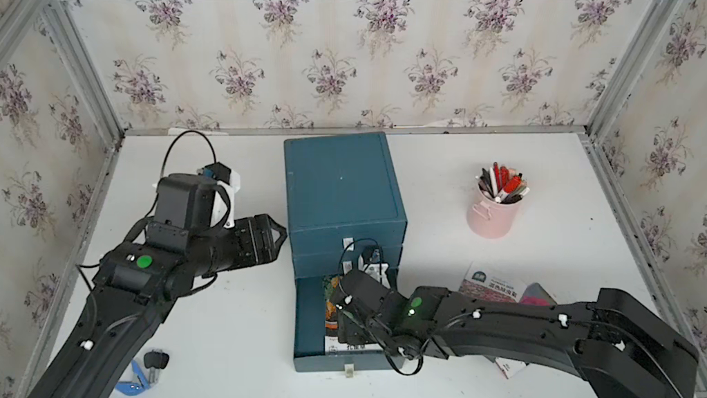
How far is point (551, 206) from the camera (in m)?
1.104
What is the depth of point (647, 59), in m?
1.086
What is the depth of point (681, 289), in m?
1.011
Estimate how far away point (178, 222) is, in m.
0.559
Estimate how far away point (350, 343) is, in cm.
76.5
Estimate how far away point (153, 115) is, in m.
1.224
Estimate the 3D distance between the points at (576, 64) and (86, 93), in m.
1.101
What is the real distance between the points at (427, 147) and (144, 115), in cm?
69.7
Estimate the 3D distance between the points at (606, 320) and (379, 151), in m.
0.472
